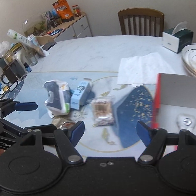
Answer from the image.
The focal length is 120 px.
The camera is separated from the paper towel at column 140, row 68 by 40 cm.
The estimated distance from the tissue box at column 178, row 40 to the wooden chair at column 140, row 22 is 79 cm.
Of the two, the wooden chair at column 140, row 22 and the light-blue carton at column 81, row 95, the one nearest the camera is the light-blue carton.
